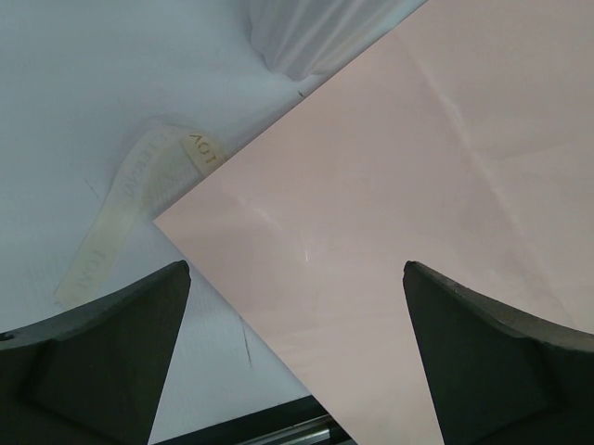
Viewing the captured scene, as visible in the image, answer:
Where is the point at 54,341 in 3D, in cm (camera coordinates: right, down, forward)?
(-4.7, 2.2, 7.0)

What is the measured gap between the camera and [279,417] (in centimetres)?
33.2

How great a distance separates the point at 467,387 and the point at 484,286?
12.48 inches

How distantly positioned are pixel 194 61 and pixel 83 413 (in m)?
0.272

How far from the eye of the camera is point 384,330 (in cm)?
34.8

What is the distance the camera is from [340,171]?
1.057 ft

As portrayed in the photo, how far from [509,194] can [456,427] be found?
0.333 m

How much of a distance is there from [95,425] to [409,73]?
13.54 inches

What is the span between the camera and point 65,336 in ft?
0.245

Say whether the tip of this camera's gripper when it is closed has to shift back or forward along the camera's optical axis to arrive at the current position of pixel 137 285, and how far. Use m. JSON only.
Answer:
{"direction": "back", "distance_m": 0.035}

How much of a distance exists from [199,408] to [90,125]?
247mm

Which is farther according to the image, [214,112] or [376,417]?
[376,417]

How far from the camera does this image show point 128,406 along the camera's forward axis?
9.8cm

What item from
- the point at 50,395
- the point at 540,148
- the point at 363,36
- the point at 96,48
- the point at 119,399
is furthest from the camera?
the point at 540,148

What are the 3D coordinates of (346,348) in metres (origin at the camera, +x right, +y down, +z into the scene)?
(0.045, 0.112, 0.340)

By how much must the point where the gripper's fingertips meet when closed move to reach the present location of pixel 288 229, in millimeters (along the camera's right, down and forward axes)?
(-8, -16, 166)

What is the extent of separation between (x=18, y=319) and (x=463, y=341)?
1.024 ft

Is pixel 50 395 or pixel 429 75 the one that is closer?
pixel 50 395

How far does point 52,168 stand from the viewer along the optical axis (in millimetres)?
268

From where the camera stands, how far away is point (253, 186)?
304 mm

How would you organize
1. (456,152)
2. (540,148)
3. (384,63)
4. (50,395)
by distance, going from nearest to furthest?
(50,395)
(384,63)
(456,152)
(540,148)

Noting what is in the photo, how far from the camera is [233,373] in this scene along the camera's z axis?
0.317m

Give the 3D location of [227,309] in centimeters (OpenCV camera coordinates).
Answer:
(-6.1, 6.9, 31.0)

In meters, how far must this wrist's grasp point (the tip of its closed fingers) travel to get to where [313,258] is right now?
0.175

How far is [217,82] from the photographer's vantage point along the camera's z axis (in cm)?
29.1

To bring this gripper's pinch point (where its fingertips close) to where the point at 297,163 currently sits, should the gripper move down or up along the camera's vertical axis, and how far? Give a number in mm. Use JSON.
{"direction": "up", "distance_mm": 72}

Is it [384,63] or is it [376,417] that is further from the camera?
[376,417]
